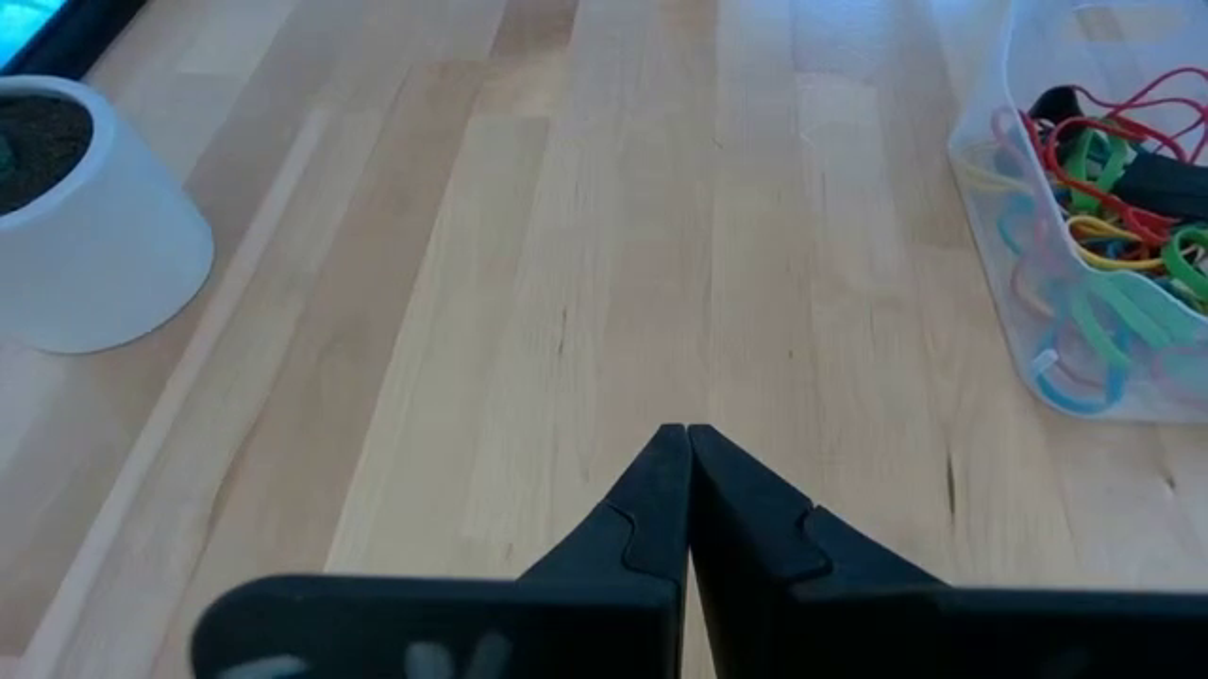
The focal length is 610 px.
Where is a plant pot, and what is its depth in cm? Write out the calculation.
Location: (106, 246)
Opposite edges: (106, 102), (106, 347)
Span in the image = 347 - 102 = 245 px
True span: about 10.3 cm
Distance = focal length * true span / span in the image = 610 * 10.3 / 245 = 25.6 cm
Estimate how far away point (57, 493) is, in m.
0.237
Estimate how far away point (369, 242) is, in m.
0.301
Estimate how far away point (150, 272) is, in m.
0.260
